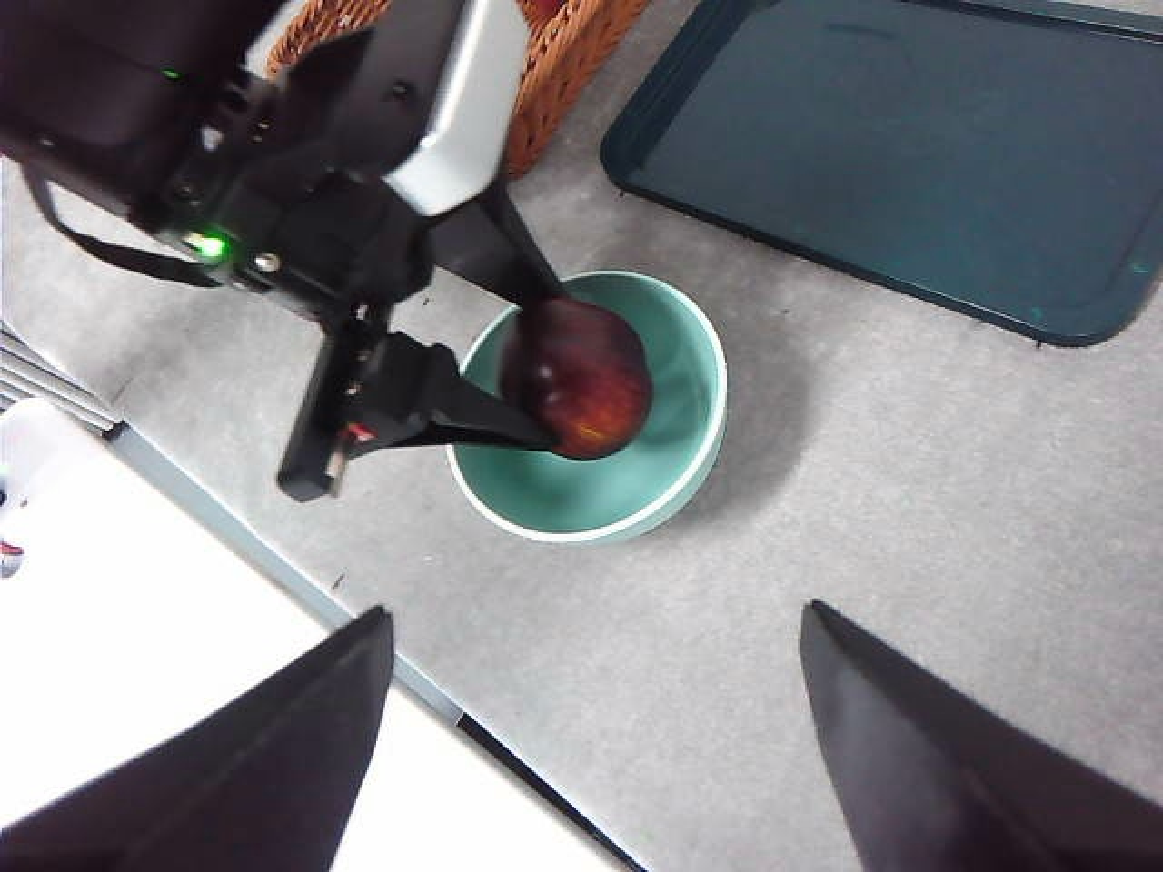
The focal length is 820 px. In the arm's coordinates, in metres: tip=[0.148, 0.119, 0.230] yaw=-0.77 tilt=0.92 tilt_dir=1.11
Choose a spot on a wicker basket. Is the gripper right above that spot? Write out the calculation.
Wicker basket: pixel (571, 44)
Where the gripper would land: (810, 770)
Gap right in the picture ≈ -0.070 m
Gap up in the picture ≈ 0.333 m
Picture right, in the arm's axes = (cos(yaw), sin(yaw)) = (cos(-0.77), sin(-0.77)) = (0.718, -0.696)
Picture up, in the arm's axes = (-sin(yaw), cos(yaw)) = (0.696, 0.718)
Move = gap right × picture right + gap up × picture up = -0.070 × (0.718, -0.696) + 0.333 × (0.696, 0.718) = (0.182, 0.288) m
Goal = tip + move = (0.148, 0.119) + (0.182, 0.288) = (0.330, 0.407) m
Distance to move = √(0.182² + 0.288²) = 0.341 m
Lined up (within 0.02 m)? 0.341 ≥ 0.02, so no
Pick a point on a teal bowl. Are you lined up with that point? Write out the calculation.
Teal bowl: pixel (538, 495)
Where the gripper would land: (810, 770)
Gap right in the picture ≈ -0.099 m
Gap up in the picture ≈ 0.110 m
Picture right, in the arm's axes = (cos(yaw), sin(yaw)) = (cos(-0.77), sin(-0.77)) = (0.718, -0.696)
Picture up, in the arm's axes = (-sin(yaw), cos(yaw)) = (0.696, 0.718)
Move = gap right × picture right + gap up × picture up = -0.099 × (0.718, -0.696) + 0.110 × (0.696, 0.718) = (0.005, 0.148) m
Goal = tip + move = (0.148, 0.119) + (0.005, 0.148) = (0.153, 0.267) m
Distance to move = √(0.005² + 0.148²) = 0.148 m
Lined up (within 0.02 m)? 0.148 ≥ 0.02, so no
